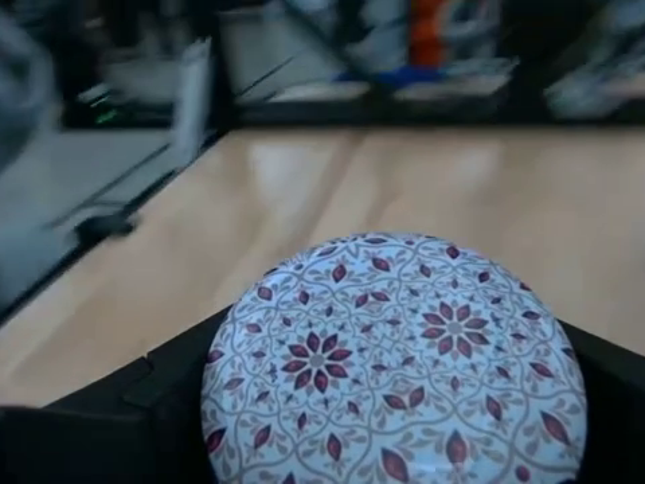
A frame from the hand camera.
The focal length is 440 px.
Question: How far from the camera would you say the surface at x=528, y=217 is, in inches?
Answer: Somewhere near 12.7in.

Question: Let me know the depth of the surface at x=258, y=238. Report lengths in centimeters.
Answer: 34.7cm or so.

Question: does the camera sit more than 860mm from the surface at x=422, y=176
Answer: no

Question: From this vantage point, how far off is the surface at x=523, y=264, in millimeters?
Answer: I'd estimate 281mm.

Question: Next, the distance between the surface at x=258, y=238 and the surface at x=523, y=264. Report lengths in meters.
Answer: 0.194m or so.

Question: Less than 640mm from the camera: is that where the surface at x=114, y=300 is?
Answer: yes

